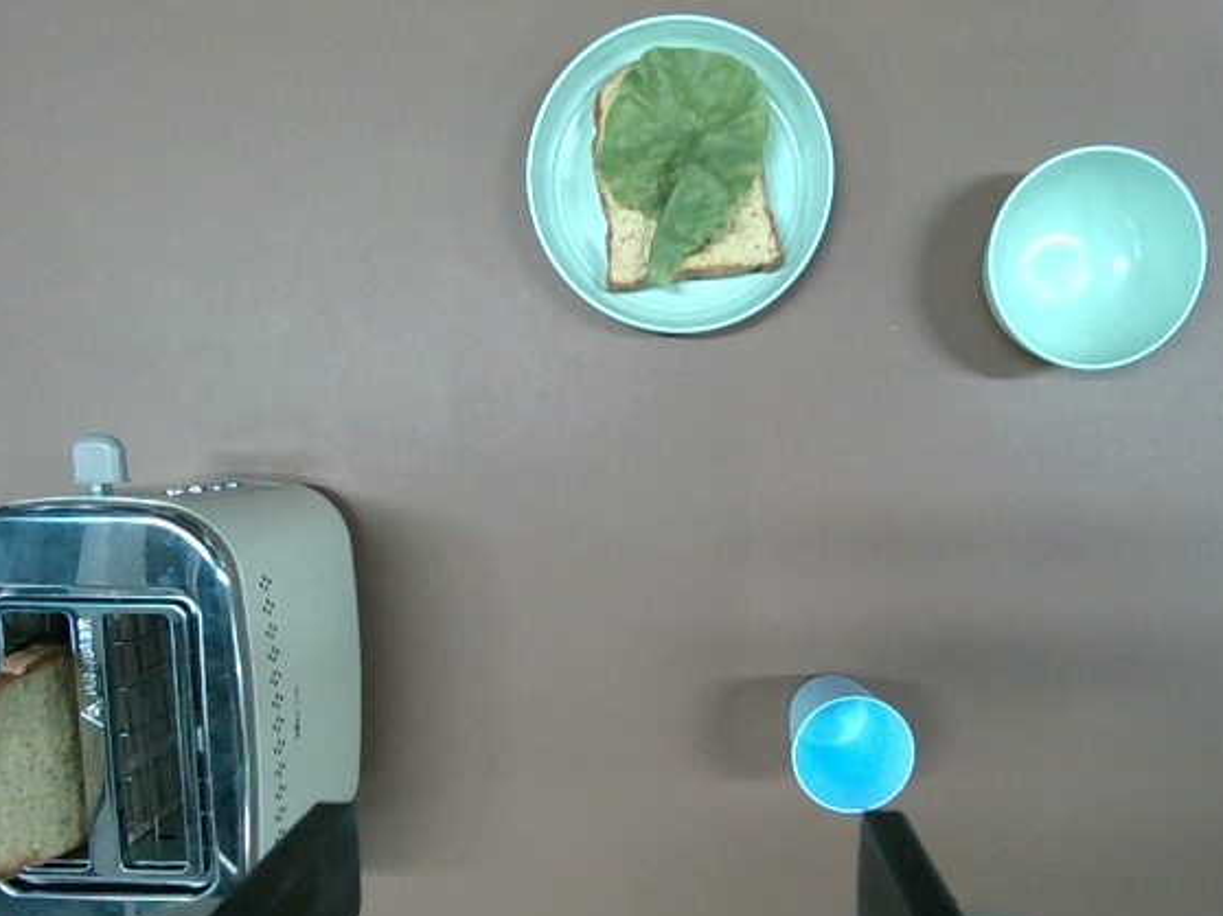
The width across the green bowl works out to thirteen centimetres.
Seen from the camera, the green bowl lies at a depth of fifty-six centimetres.
The distance from the camera to the light-blue cup @ 849,743 is fifty-nine centimetres.
